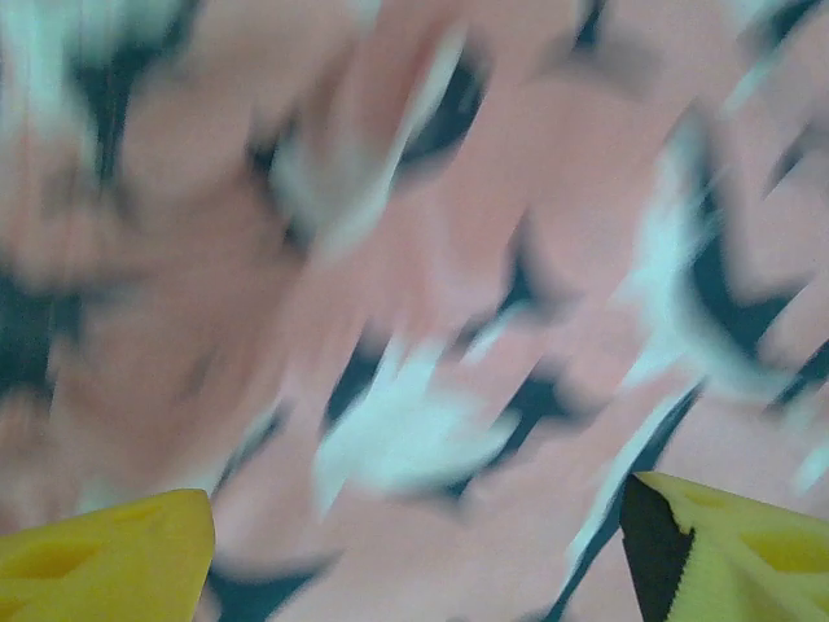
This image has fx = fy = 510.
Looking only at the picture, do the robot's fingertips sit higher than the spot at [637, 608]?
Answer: yes
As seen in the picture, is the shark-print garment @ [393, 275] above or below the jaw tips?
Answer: above
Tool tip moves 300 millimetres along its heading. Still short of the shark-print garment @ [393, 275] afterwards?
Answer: no
